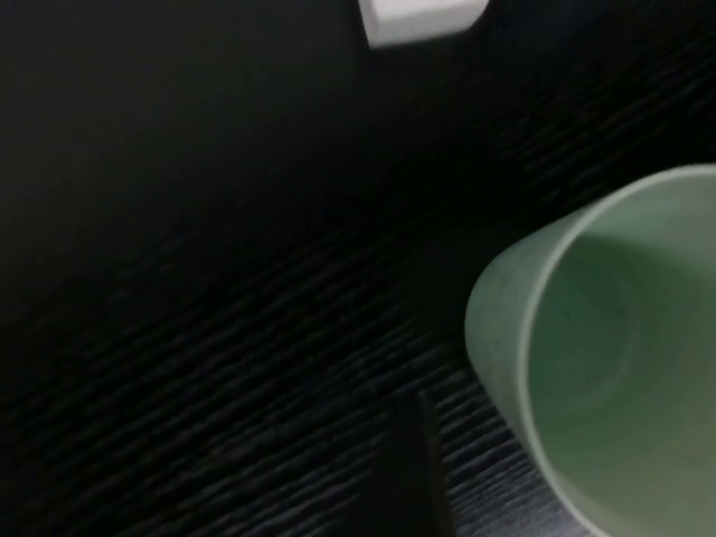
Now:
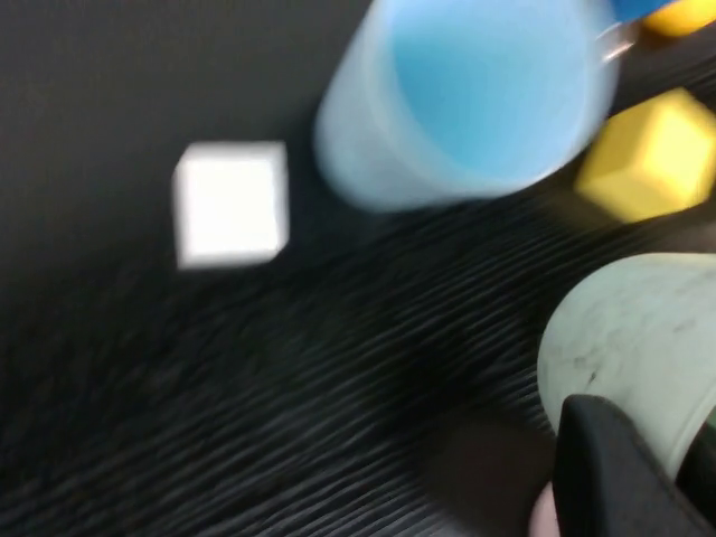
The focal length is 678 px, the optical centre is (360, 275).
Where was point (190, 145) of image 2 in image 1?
out of view
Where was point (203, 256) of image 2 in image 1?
[385, 18]
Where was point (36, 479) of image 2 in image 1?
[239, 299]
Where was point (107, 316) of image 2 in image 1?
[287, 115]
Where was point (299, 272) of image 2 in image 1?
[503, 39]
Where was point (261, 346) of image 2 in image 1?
[465, 136]
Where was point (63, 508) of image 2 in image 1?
[271, 329]
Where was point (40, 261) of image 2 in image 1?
[207, 59]
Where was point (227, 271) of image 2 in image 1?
[415, 47]
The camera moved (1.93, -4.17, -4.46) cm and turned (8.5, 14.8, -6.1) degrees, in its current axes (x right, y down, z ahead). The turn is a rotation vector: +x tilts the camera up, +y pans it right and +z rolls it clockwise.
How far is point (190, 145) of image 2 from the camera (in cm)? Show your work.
Match in image 1: out of view, so can't triangulate
Estimated depth ≈ 28.8 cm
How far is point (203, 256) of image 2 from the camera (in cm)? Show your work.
Match in image 1: (385, 18)
Lens distortion: small
Without the rotation = (385, 18) rotated by (-8.5, -14.8, 6.1) degrees = (232, 119)
Disparity in y = 119 - 256 = -137 px
Pixels from centre = 119 - 275 = -156 px
Depth = (focal length · move down - pixels from centre · move ahead) / disparity = (678 · (-4.17) - (-156) · (-4.46)) / (-137) = (-2827.26 - 695.76) / (-137) = -3523.02 / (-137) = 25.7 cm
